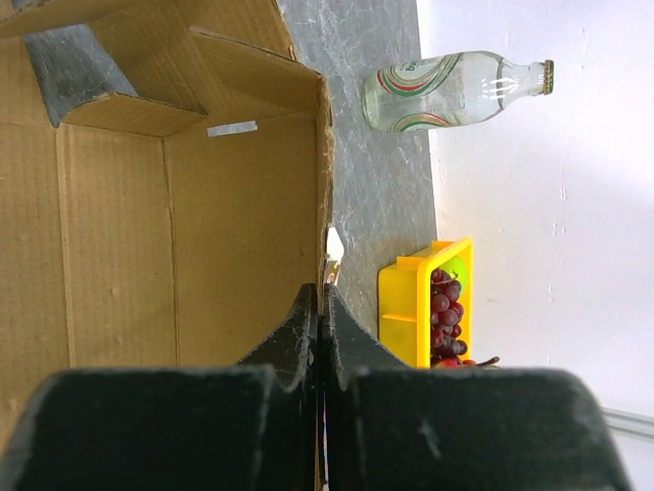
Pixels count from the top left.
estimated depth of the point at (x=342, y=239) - 37.9 cm
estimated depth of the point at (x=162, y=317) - 20.3 cm
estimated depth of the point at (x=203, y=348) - 20.4 cm
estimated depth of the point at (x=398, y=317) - 43.4 cm
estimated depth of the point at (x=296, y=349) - 8.8 cm
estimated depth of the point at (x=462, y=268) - 53.7 cm
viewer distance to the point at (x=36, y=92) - 15.4 cm
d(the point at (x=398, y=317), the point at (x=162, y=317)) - 28.5 cm
